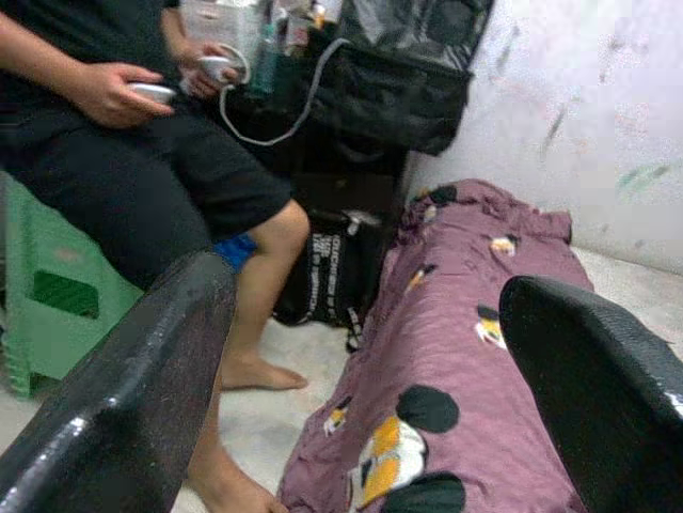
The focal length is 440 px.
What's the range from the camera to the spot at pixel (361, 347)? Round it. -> Roughly 123 centimetres.
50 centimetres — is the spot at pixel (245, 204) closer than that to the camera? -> No.
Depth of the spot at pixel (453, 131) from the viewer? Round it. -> Roughly 108 centimetres.
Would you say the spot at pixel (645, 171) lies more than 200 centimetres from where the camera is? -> No.
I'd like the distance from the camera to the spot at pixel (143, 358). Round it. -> Roughly 6 centimetres.
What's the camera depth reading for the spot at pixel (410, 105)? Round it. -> Roughly 101 centimetres.
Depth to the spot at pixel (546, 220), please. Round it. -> Roughly 132 centimetres.
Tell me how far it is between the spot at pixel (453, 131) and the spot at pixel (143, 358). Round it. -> Roughly 112 centimetres.
